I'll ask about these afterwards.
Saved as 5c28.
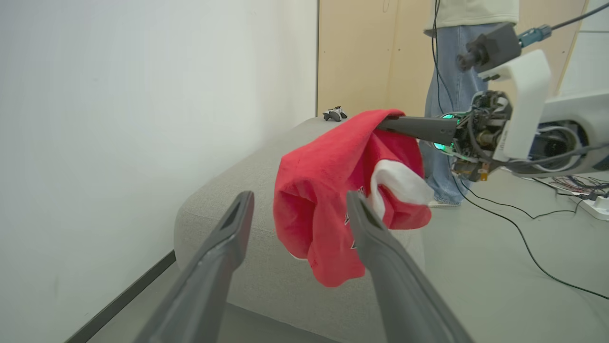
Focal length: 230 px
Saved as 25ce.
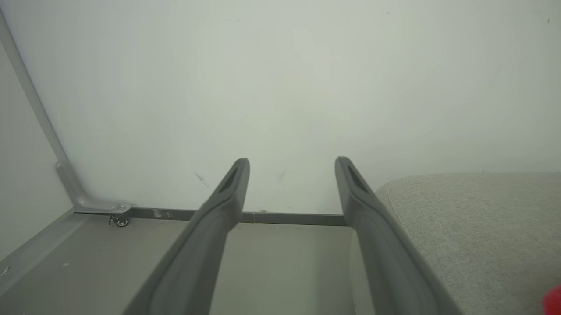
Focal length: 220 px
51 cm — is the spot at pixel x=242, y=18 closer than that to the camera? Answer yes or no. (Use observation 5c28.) no
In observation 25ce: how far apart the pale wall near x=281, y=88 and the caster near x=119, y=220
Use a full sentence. The distance separating the pale wall near x=281, y=88 and the caster near x=119, y=220 is roughly 74.5 cm.
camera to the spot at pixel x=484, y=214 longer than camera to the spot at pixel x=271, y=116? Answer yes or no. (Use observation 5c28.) no
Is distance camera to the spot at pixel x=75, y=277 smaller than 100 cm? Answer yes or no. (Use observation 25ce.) yes
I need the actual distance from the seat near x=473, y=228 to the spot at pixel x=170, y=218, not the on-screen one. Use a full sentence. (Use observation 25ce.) The seat near x=473, y=228 and the spot at pixel x=170, y=218 sit about 87.1 cm from each other.
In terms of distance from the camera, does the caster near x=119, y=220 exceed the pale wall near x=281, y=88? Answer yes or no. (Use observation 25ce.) yes
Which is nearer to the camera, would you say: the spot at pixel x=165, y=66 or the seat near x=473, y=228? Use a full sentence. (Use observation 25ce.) The nearer to the camera, of the spot at pixel x=165, y=66 and the seat near x=473, y=228, is the seat near x=473, y=228.
